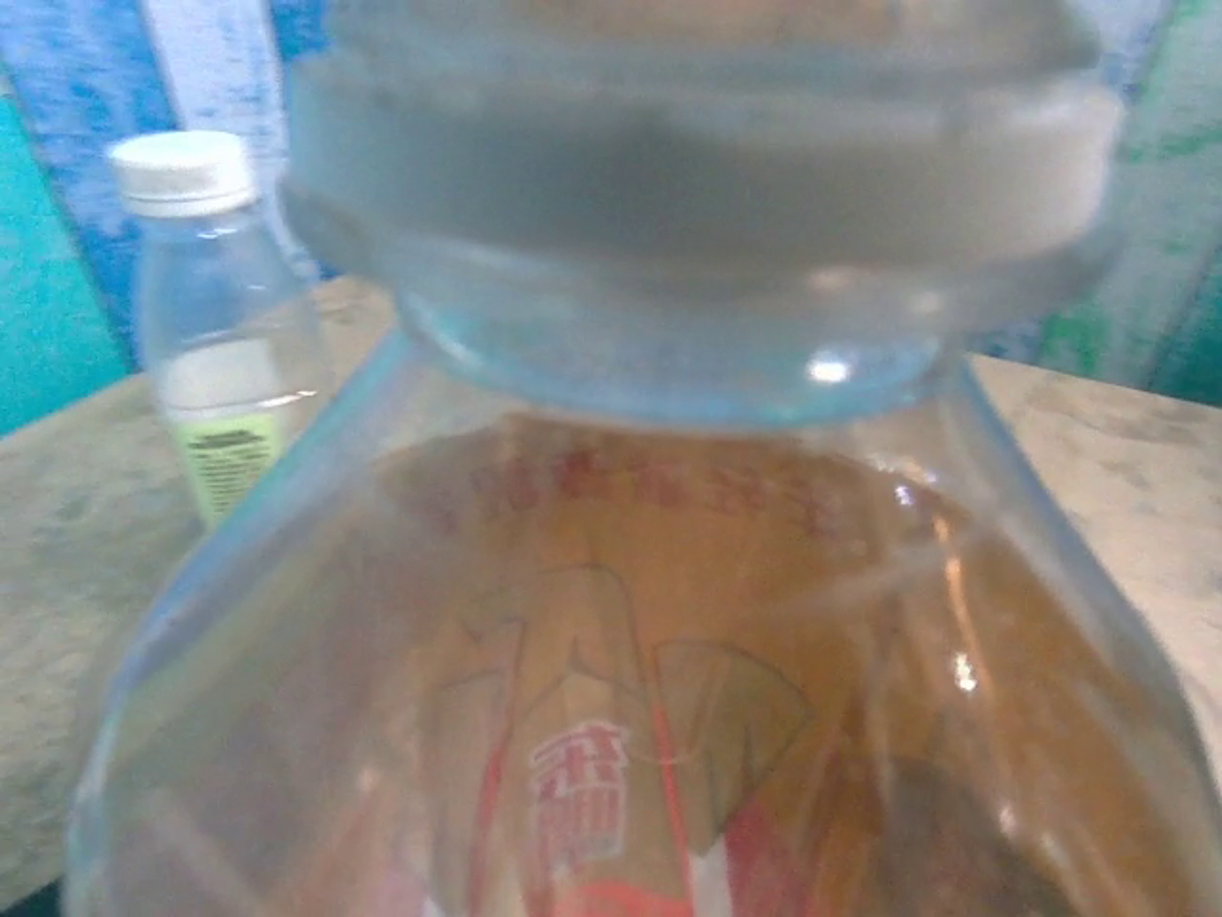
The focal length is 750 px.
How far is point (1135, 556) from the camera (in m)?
0.383
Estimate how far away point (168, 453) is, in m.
0.435
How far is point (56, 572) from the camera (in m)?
0.357
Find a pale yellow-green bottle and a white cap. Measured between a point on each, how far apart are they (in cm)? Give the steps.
Pale yellow-green bottle: at (220, 363), depth ~ 25.1 cm
White cap: at (184, 169), depth ~ 22.2 cm
Gap in the image plane ~ 5.5 cm
Depth gap = 25.1 - 22.2 = 2.9 cm
Distance = sqrt(gap in the image plane**2 + depth gap**2) = sqrt(5.5**2 + 2.9**2) = 6.2 cm
